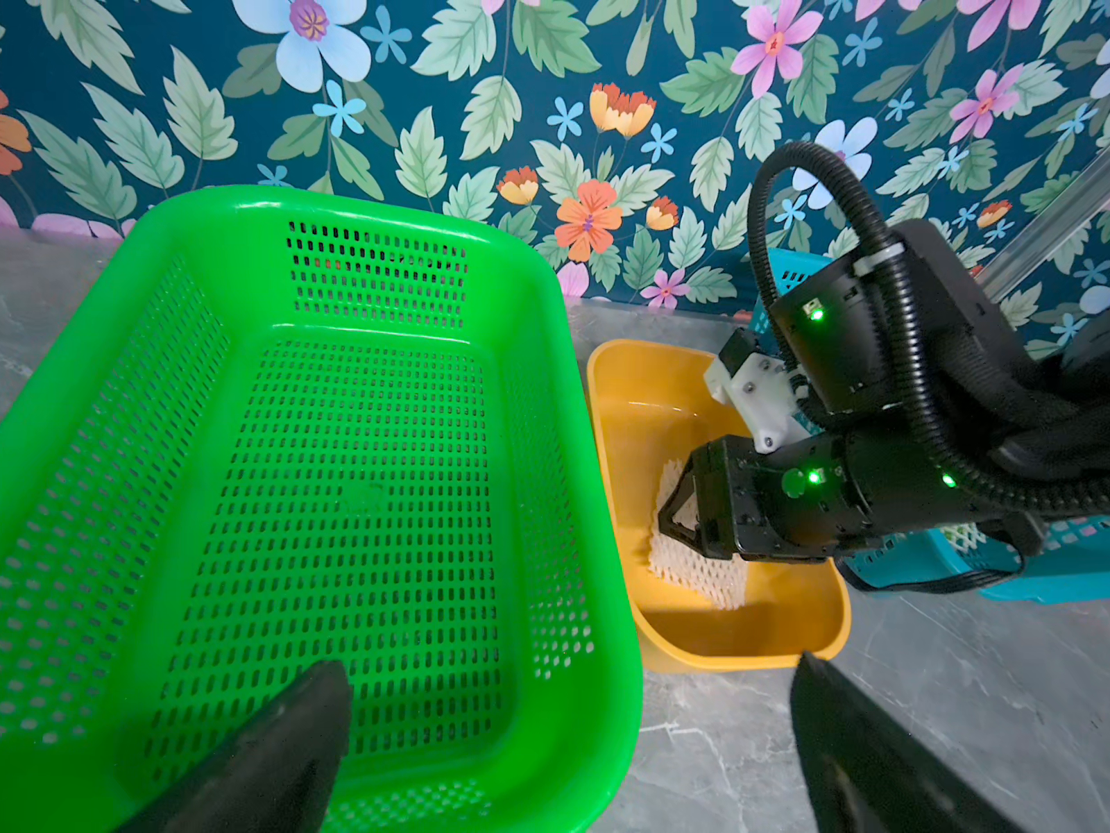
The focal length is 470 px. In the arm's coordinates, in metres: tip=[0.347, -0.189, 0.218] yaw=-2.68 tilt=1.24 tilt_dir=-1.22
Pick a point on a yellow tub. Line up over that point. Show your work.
Yellow tub: at (647, 405)
Spot straight below the gripper: (465, 803)
Offset right in the image: about 0.125 m
Offset up in the image: about 0.286 m
Image right, in the arm's axes = (cos(yaw), sin(yaw)) = (cos(-2.68), sin(-2.68)) = (-0.895, -0.445)
Image up, in the arm's axes = (-sin(yaw), cos(yaw)) = (0.445, -0.895)
Move = offset right * image right + offset up * image up = 0.125 * (-0.895, -0.445) + 0.286 * (0.445, -0.895) = (0.015, -0.312) m
Goal = tip + move = (0.347, -0.189) + (0.015, -0.312) = (0.362, -0.501) m
Distance to move = sqrt(0.015^2 + (-0.312)^2) = 0.312 m
Lined up before moving (within 0.02 m)? 0.312 >= 0.02, so no
